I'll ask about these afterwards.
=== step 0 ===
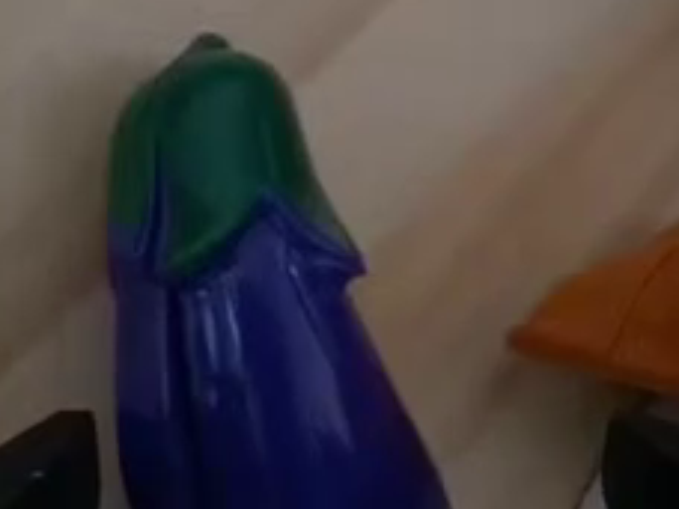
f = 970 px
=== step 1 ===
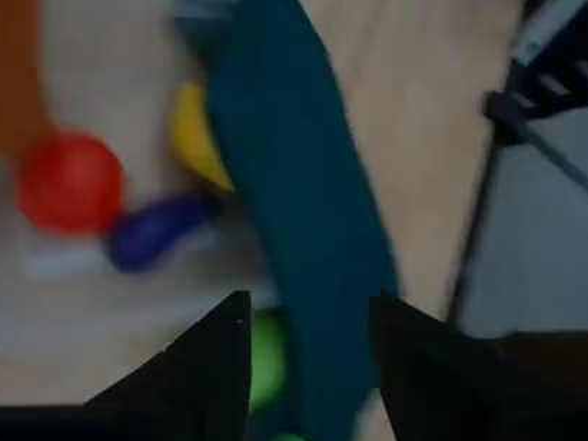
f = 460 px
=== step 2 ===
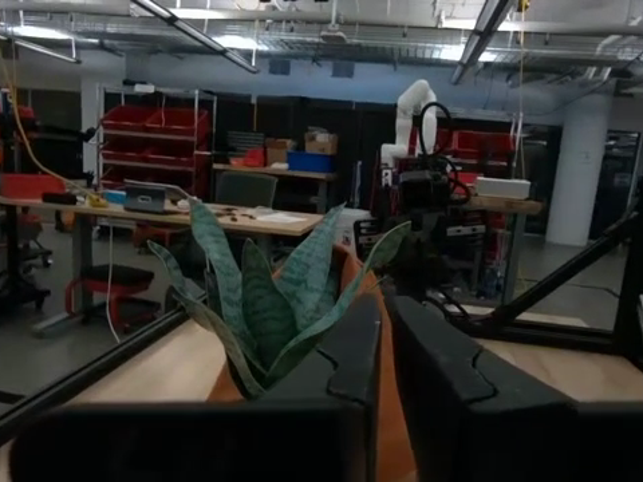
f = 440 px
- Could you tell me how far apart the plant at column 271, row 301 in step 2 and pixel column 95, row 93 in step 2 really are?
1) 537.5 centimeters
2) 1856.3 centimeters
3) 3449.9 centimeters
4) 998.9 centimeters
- 1)
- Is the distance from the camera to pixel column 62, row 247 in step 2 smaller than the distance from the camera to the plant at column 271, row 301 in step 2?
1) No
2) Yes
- 1)
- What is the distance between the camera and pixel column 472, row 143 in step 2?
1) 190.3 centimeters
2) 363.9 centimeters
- 2)
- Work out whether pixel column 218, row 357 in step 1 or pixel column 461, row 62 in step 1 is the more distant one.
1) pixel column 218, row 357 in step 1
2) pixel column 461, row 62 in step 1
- 2)
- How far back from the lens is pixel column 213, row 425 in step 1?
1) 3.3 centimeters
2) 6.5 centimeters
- 2)
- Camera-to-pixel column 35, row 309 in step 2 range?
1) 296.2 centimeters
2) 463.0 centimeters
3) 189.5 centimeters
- 1)
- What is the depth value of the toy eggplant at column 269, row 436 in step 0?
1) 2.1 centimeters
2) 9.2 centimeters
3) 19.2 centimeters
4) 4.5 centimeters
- 2)
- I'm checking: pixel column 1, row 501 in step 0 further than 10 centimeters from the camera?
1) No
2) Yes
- 1)
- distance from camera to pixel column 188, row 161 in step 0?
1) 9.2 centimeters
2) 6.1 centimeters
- 1)
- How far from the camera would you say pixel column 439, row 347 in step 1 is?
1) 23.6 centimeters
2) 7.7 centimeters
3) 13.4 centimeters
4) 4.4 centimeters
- 2)
